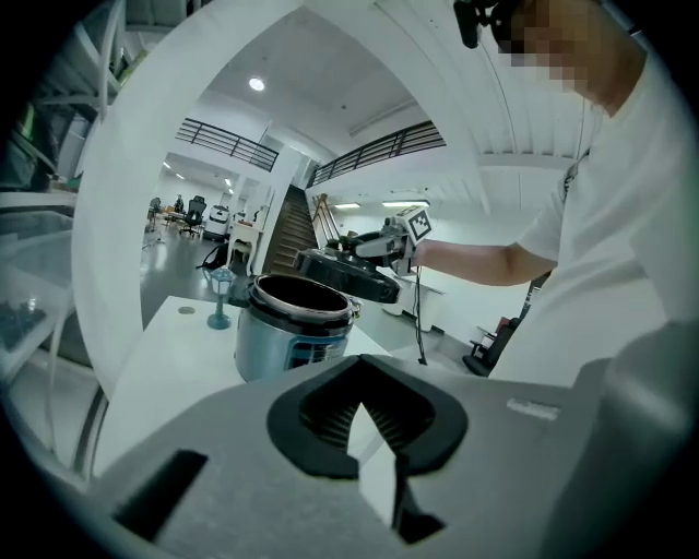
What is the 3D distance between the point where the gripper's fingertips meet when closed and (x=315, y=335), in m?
0.172

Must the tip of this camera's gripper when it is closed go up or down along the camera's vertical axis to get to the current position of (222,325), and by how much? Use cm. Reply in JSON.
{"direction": "down", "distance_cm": 10.0}

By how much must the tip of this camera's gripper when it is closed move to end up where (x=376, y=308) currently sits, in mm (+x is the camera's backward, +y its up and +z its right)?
(-3094, -579, 437)

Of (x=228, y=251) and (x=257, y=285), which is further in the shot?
(x=228, y=251)

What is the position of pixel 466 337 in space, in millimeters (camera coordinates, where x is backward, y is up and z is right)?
(-2409, -1054, 1935)

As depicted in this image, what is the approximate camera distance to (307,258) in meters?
0.279

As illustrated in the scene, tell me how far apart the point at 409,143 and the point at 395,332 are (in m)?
3.485

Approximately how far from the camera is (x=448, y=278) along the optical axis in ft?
9.393

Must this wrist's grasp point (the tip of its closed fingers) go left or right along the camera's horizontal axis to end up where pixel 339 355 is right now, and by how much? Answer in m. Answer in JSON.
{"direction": "left", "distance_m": 0.036}

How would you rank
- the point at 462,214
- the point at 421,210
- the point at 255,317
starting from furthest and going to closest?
the point at 462,214, the point at 421,210, the point at 255,317

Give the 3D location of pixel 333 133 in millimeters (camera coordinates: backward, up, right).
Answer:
(-5450, 5817, -817)

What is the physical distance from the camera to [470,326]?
2.409m

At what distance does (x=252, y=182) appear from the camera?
15.782 ft

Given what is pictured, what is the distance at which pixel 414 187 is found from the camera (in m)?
2.963

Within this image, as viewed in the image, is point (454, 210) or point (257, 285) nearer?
point (257, 285)

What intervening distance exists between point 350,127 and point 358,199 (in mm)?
4026

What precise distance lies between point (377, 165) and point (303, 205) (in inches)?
115.33

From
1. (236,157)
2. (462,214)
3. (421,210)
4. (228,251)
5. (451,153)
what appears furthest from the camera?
(236,157)

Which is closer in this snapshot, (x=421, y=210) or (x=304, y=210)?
(x=421, y=210)

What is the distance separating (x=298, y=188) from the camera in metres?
5.731

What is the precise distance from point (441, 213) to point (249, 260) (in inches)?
148.17

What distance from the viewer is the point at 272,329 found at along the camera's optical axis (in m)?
0.244

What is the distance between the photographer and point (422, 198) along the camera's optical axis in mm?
3384

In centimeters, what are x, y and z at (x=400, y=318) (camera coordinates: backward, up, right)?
(-305.8, -80.5, 89.4)

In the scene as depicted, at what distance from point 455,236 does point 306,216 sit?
400.4 cm

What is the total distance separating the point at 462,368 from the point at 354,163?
5203 mm

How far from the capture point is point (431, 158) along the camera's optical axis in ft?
6.806
